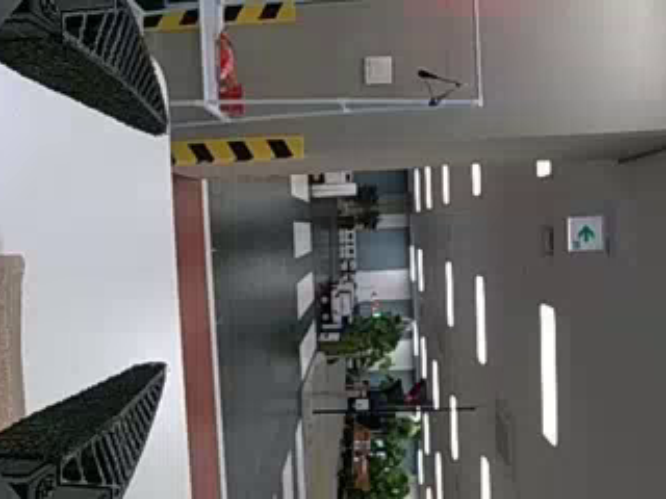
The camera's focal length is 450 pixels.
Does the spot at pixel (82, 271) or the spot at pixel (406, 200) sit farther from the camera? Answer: The spot at pixel (406, 200)
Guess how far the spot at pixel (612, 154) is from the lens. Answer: Approx. 8.2 ft
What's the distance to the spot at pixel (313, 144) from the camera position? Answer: Approx. 7.0 ft
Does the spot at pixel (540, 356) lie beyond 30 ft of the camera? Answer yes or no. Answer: No
